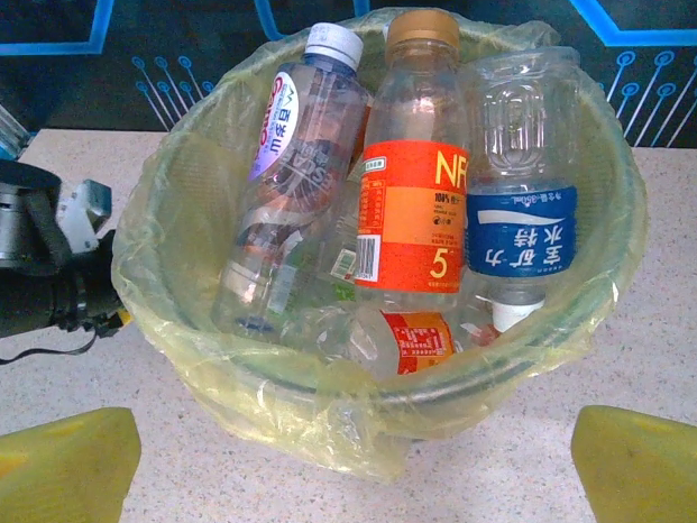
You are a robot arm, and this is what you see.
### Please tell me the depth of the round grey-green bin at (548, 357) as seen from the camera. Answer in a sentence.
From the viewpoint of this photo, the round grey-green bin at (548, 357) is 17.9 cm away.

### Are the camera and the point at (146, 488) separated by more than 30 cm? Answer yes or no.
yes

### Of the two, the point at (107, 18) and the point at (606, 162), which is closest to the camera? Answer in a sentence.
Looking at the point at (107, 18) and the point at (606, 162), what sits nearer the lens is the point at (606, 162).

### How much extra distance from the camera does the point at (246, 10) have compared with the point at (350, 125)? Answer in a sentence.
The additional distance from the camera to the point at (246, 10), beyond the point at (350, 125), is 26.1 cm.

